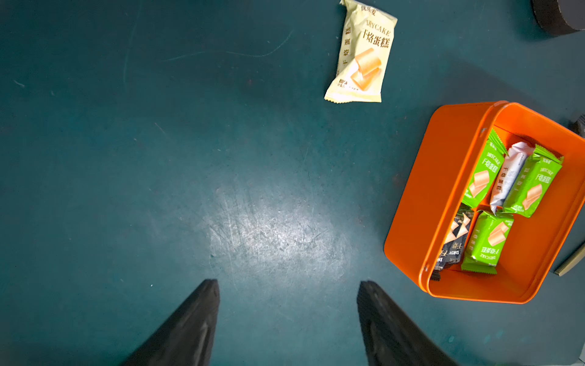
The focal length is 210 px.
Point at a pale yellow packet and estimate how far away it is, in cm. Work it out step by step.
Location: (368, 27)
Opposite edges: (340, 50), (388, 58)
Span in pixels = √((388 − 340)² + (58 − 50)²) = 49 px
True span ≈ 4.2 cm
Distance from the camera = focal length × true span / span in pixels = 210 × 4.2 / 49 = 18.0 cm
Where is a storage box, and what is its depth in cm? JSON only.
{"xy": [460, 125], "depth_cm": 19.1}
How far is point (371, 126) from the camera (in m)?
0.21
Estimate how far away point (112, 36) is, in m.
0.14
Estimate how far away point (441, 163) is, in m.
0.20
